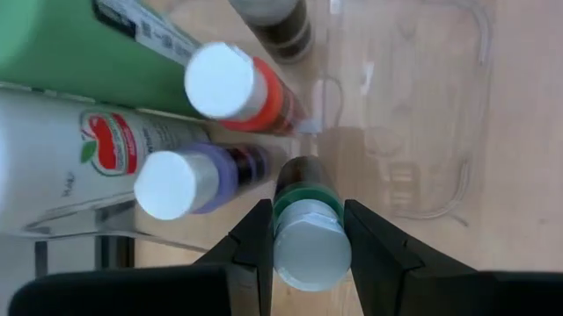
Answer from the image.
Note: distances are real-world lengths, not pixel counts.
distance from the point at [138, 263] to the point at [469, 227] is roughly twenty-four centimetres
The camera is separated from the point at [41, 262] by twenty-four centimetres.
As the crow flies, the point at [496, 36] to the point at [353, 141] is ten centimetres.
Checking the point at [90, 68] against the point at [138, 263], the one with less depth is the point at [90, 68].
